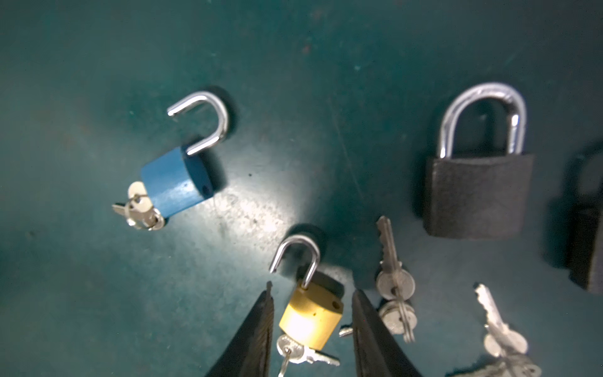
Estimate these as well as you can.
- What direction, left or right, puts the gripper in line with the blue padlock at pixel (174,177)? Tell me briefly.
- The blue padlock at pixel (174,177)? left.
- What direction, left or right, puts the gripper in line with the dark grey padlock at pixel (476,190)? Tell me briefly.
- The dark grey padlock at pixel (476,190)? right.
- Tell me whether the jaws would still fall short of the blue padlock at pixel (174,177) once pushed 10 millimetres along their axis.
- yes
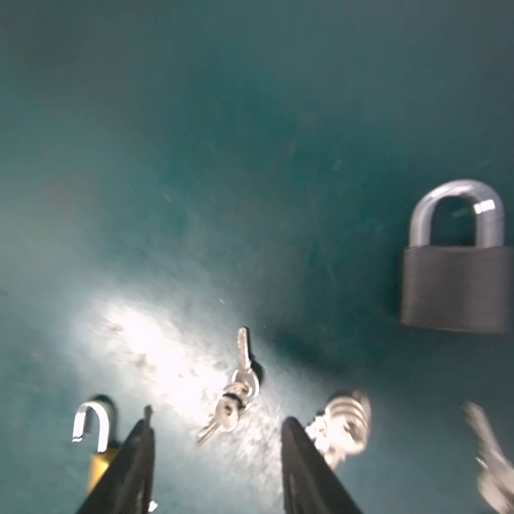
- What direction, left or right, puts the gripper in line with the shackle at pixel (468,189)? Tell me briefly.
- The shackle at pixel (468,189)? right.
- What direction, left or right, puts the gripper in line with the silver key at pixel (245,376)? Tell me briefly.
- The silver key at pixel (245,376)? right.
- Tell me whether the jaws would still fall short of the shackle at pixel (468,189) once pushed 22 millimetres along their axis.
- yes
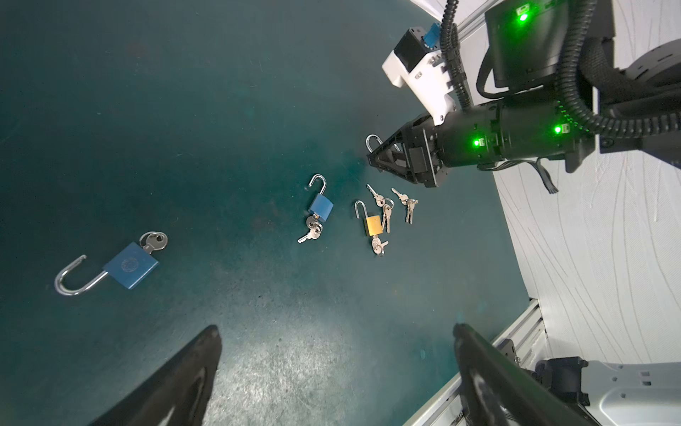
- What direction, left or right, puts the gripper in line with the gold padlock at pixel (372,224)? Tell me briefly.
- The gold padlock at pixel (372,224)? right.
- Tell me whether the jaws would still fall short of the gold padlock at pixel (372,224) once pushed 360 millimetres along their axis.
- no
